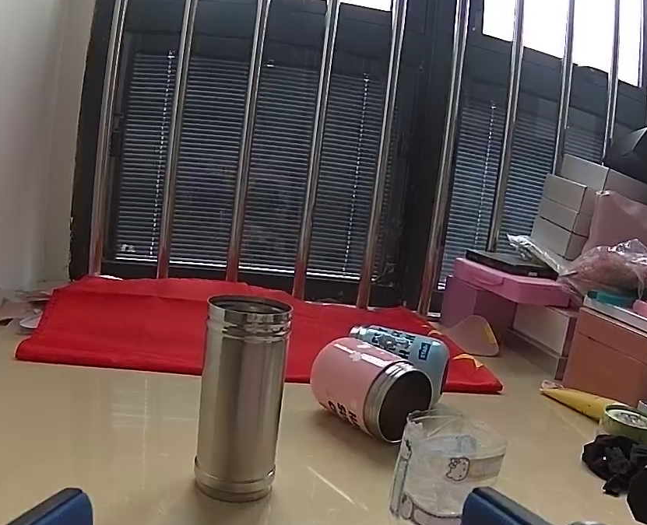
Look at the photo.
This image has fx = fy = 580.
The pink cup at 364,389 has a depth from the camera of 54.6 cm.
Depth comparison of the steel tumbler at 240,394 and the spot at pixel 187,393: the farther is the spot at pixel 187,393.
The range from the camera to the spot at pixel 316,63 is 109.7 cm.
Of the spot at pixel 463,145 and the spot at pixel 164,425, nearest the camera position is the spot at pixel 164,425.
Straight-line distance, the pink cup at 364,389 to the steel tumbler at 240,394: 17.4 cm.
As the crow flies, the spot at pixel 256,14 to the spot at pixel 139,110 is 29.7 cm.
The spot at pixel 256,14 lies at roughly 104.9 cm from the camera.
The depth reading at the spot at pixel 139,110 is 109.2 cm.
